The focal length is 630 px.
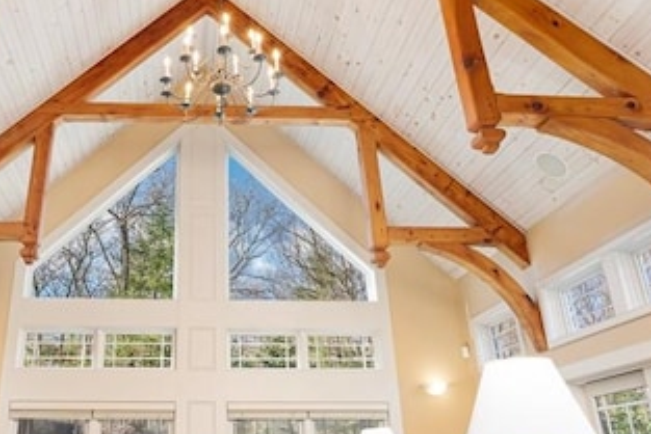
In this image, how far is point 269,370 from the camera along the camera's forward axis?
6842mm

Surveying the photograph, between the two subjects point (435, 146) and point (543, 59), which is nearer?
point (543, 59)

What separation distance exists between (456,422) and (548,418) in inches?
206

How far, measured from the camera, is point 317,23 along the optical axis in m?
6.03

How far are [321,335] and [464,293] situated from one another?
69.2 inches

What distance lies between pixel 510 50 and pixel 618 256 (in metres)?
1.77

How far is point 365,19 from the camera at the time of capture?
5584mm

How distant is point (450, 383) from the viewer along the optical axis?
7.31 metres

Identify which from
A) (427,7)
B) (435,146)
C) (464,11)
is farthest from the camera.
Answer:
(435,146)

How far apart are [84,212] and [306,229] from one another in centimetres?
265

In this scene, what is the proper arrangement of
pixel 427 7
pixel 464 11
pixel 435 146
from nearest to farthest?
1. pixel 464 11
2. pixel 427 7
3. pixel 435 146

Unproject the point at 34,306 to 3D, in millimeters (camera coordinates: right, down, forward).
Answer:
(-3176, 981, 6464)

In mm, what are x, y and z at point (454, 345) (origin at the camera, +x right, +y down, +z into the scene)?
(1389, 1447, 7490)

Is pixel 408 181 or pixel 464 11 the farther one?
pixel 408 181

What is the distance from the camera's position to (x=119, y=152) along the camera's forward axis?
7310 millimetres

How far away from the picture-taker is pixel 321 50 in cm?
632

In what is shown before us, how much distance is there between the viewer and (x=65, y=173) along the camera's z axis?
706 centimetres

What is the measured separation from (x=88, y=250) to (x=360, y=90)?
353 centimetres

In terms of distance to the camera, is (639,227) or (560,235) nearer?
(639,227)

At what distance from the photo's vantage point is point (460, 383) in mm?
7332

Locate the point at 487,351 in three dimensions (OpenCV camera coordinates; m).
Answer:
(1.71, 1.47, 7.34)

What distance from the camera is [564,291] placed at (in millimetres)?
6093

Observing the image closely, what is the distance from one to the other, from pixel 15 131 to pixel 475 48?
4.10m
